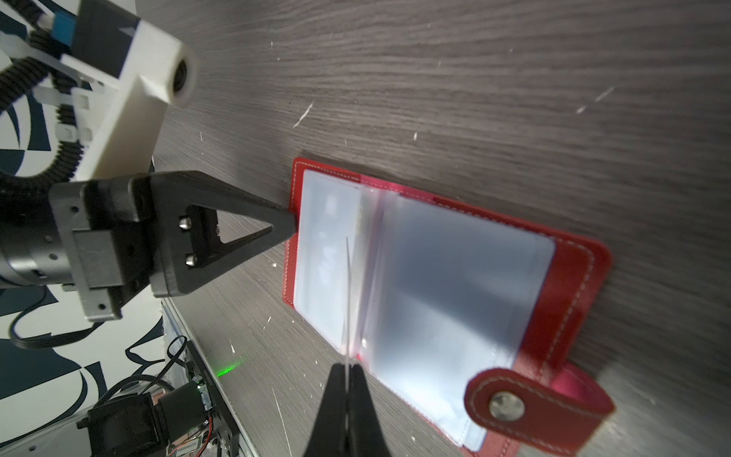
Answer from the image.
| point-to-point distance pixel (523, 437)–pixel (655, 236) (inches) | 2.6 |
| closest to lens, pixel (646, 360) or pixel (238, 143) | pixel (646, 360) |
| pixel (655, 236) compared to pixel (167, 236), nearer | pixel (655, 236) |
| pixel (628, 251) distance to camera (inches) | 3.0 |
| camera proximity pixel (62, 413) vs pixel (523, 437) | pixel (523, 437) |
| straight-line distance pixel (238, 143) to pixel (62, 413) (inches) | 31.7 |
